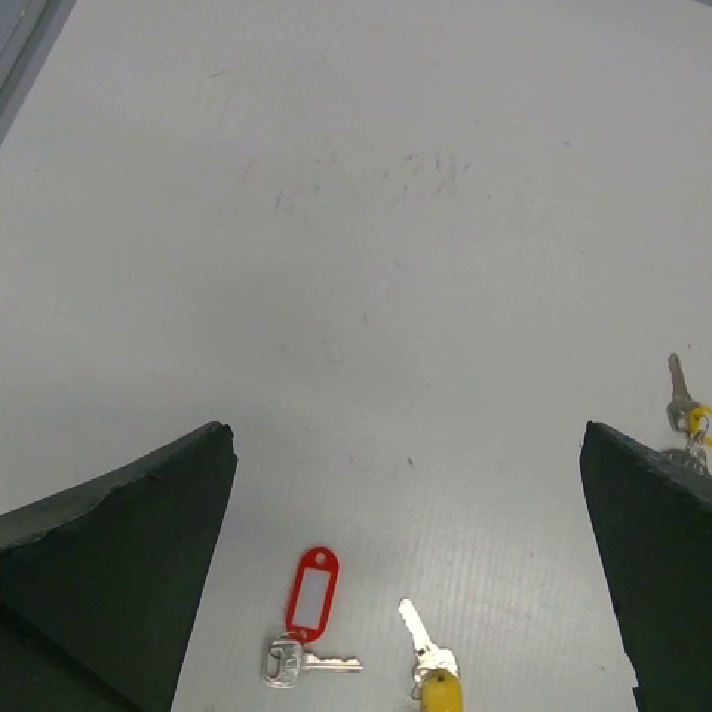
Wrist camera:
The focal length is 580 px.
1. If this photo were flipped top-to-bottom, which side of the key blade located at <423, 641> would the red-tagged key located at <316, 574> be on: right or left?
(a) right (b) left
(b) left
2. If this photo is mirrored horizontally, which side of the key blade located at <423, 641> will the red-tagged key located at <316, 574> be on, right or left?
(a) left (b) right
(b) right
